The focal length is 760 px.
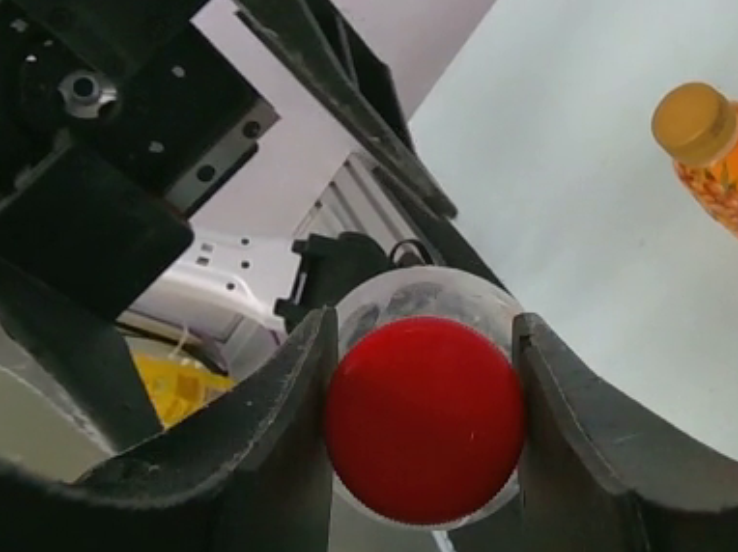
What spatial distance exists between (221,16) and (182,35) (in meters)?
0.56

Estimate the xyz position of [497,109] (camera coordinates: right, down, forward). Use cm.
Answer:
(12.0, -15.6, 69.2)

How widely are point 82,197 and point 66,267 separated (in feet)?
0.07

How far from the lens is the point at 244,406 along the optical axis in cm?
9.6

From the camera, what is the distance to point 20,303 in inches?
7.89

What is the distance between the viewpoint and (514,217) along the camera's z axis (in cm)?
62.7

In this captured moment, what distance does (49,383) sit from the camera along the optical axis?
0.19 m

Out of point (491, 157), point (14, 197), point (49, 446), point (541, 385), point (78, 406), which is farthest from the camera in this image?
point (49, 446)

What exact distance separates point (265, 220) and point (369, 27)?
0.833 ft

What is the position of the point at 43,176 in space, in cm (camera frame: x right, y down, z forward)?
(-9.0, -2.8, 21.6)

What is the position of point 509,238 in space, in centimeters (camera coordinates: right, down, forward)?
(11.7, -3.2, 62.2)

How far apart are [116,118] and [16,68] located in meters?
0.03

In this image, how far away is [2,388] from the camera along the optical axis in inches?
35.54

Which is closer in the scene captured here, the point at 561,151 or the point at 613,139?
the point at 613,139

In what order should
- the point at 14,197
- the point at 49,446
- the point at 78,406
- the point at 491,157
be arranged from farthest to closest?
the point at 49,446, the point at 491,157, the point at 14,197, the point at 78,406

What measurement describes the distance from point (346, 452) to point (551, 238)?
0.49 metres

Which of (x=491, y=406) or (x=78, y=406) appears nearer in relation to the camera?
(x=491, y=406)

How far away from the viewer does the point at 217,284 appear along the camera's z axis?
553mm

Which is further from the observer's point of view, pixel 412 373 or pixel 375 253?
pixel 375 253

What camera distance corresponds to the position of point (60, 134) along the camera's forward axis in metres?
0.22

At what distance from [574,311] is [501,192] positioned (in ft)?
0.50

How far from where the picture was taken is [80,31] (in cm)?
20.2

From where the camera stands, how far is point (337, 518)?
2.189 ft
